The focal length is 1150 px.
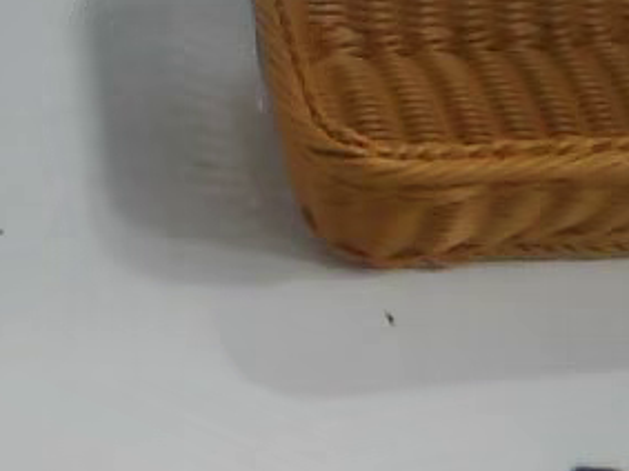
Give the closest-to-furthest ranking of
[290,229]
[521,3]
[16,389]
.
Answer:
[16,389] < [290,229] < [521,3]

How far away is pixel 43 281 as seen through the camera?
1.494 ft

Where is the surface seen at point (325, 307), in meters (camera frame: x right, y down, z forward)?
(0.004, 0.029, 0.464)

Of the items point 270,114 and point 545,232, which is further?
point 270,114

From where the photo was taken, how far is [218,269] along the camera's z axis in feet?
1.55

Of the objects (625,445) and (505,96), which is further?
(505,96)

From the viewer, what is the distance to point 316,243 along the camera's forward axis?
486 millimetres

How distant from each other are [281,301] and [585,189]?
123 millimetres

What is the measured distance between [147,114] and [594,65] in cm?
21.6

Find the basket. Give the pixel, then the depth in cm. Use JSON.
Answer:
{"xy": [585, 145], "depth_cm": 41.6}

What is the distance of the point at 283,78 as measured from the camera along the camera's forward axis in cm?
42.7

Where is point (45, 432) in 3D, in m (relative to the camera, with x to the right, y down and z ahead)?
(-0.098, 0.072, 0.408)

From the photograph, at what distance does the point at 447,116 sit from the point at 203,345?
0.17 meters

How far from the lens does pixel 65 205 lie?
485mm

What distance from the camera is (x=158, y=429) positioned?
1.366ft

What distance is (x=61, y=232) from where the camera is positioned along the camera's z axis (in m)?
0.47

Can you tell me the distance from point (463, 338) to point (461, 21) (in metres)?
0.18

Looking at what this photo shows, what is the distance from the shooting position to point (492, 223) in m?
0.45
